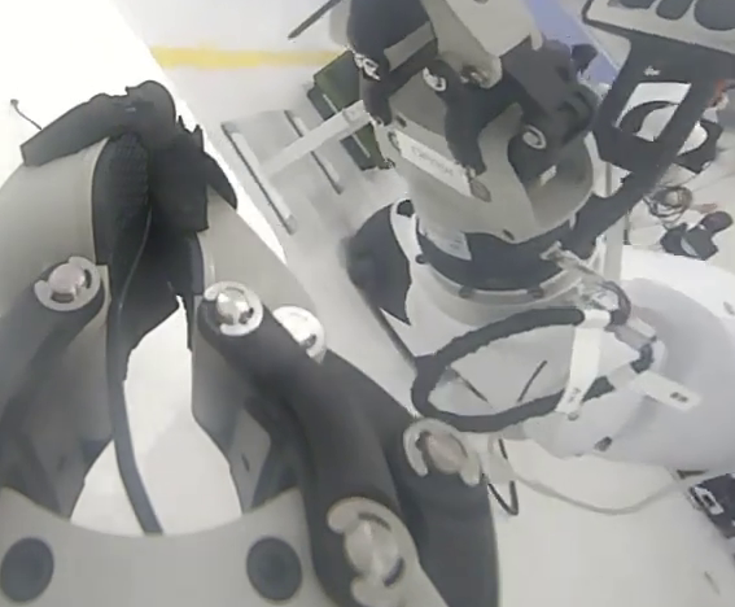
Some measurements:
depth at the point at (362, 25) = 7.2 inches.
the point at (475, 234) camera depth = 9.9 inches.
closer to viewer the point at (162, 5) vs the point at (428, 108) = The point at (428, 108).
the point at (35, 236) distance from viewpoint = 3.7 inches.
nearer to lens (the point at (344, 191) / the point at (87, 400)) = The point at (87, 400).
